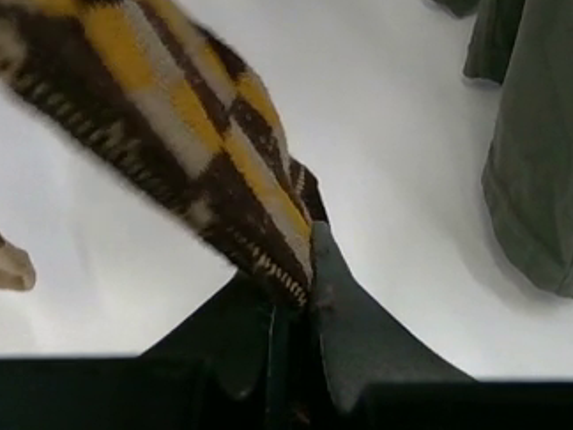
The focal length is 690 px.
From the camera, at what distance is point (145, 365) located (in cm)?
3.5

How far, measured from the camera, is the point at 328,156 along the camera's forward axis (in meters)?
0.42

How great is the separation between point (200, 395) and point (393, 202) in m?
0.37

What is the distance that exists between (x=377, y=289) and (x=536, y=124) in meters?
0.12

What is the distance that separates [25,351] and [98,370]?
0.38 m

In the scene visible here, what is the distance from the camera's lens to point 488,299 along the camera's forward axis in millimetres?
366

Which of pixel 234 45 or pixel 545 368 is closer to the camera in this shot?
pixel 545 368

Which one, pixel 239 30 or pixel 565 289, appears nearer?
pixel 565 289

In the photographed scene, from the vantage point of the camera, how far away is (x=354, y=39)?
0.47 metres

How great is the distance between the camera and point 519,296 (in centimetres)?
36.5

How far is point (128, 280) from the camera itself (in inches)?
15.56

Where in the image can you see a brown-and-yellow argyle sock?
(126,64)

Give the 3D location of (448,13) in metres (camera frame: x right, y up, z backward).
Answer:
(0.113, 0.141, -0.471)

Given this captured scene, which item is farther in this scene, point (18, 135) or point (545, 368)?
point (18, 135)

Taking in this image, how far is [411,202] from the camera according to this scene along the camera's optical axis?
1.312ft

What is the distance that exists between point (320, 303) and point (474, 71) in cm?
36.3

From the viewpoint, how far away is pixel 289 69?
462mm

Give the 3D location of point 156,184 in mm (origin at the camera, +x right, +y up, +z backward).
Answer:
(-13, 3, -69)
